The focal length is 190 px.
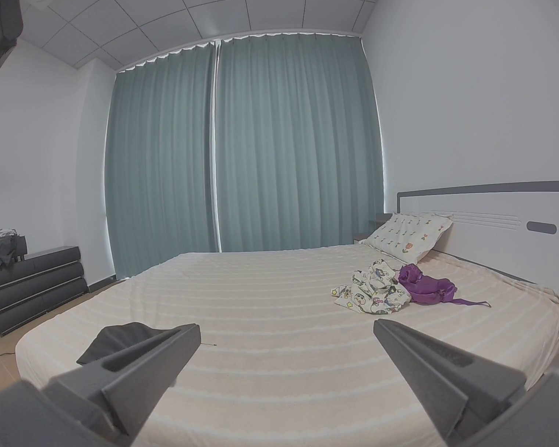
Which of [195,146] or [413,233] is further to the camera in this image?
[195,146]

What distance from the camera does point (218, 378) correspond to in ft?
1.113

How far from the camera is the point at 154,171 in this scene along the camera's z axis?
6.257ft

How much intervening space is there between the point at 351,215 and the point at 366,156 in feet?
2.143

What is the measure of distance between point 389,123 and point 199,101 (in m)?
2.021

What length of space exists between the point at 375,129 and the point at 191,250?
240.3cm

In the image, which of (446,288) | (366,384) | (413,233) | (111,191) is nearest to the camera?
(366,384)

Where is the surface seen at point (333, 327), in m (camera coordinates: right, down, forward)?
(0.162, 0.313, 0.514)

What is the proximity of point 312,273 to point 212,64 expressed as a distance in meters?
2.447

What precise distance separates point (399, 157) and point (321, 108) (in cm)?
94.3

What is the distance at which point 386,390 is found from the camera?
26.7 centimetres

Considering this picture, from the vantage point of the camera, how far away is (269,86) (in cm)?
182.5

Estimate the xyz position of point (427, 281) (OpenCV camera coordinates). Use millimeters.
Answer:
(560, 215, 586)

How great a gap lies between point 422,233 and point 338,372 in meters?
1.070

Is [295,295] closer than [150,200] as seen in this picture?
Yes

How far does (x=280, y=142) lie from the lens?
1867mm

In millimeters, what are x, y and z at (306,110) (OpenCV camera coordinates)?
(283, -1183, 1831)

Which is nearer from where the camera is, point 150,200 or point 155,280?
point 155,280

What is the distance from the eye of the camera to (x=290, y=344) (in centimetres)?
45.9

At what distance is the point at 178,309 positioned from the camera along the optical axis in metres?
0.652

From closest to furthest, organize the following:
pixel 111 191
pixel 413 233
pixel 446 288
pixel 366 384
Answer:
pixel 366 384, pixel 446 288, pixel 413 233, pixel 111 191

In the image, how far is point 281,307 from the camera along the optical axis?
0.664 meters

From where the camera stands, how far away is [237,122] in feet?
6.076
